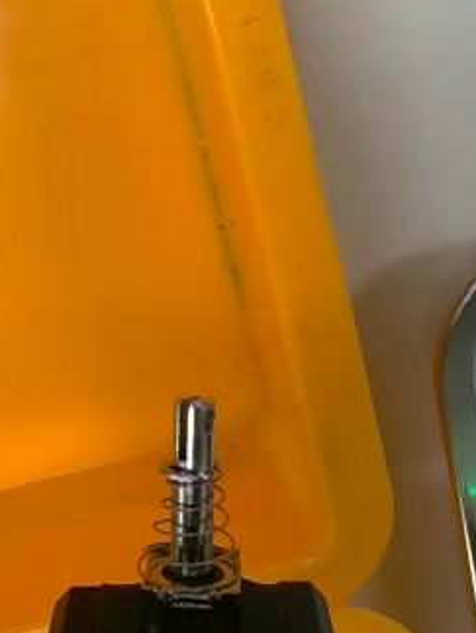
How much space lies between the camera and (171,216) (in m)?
0.231

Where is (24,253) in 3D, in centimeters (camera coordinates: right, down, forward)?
(-6.5, -1.9, 23.0)

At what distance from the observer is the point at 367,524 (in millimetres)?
193

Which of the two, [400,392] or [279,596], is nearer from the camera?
[279,596]

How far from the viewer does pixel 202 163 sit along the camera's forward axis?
0.227 metres

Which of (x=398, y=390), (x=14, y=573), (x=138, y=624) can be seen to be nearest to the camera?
(x=138, y=624)

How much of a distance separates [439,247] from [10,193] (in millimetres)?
133

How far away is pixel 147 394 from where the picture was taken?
9.80 inches

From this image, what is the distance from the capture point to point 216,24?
0.153 m

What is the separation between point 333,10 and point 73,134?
3.31 inches

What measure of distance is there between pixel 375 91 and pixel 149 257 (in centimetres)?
8.4

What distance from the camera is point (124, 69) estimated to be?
0.708 feet

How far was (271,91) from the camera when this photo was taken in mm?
158

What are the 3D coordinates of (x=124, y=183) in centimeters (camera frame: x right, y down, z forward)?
(-3.4, -4.0, 22.6)

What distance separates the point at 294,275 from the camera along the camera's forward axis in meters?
0.171

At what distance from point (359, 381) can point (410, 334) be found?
0.252ft

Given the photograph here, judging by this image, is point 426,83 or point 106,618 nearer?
point 106,618

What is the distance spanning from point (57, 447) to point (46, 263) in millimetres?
62

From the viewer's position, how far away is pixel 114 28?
0.695ft

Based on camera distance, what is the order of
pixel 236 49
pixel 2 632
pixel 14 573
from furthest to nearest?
pixel 14 573 → pixel 2 632 → pixel 236 49

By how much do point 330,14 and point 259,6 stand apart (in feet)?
0.243

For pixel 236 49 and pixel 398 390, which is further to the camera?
pixel 398 390

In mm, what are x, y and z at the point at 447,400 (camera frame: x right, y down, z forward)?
(60, 24, 228)
